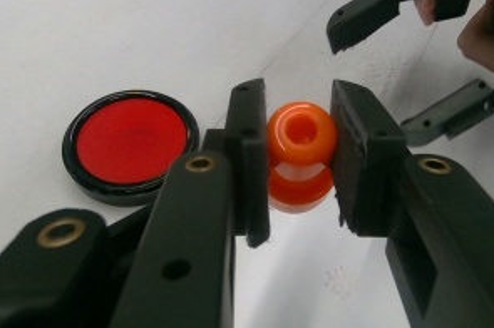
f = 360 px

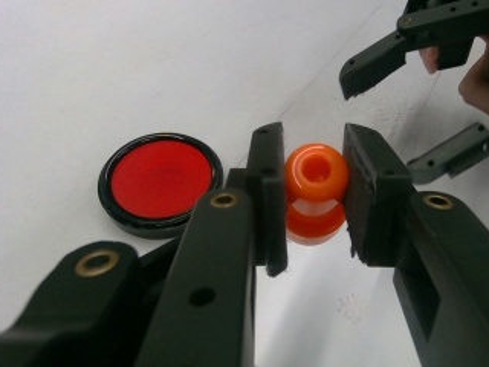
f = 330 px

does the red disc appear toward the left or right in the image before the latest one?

left

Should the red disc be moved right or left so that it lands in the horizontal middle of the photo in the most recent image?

right

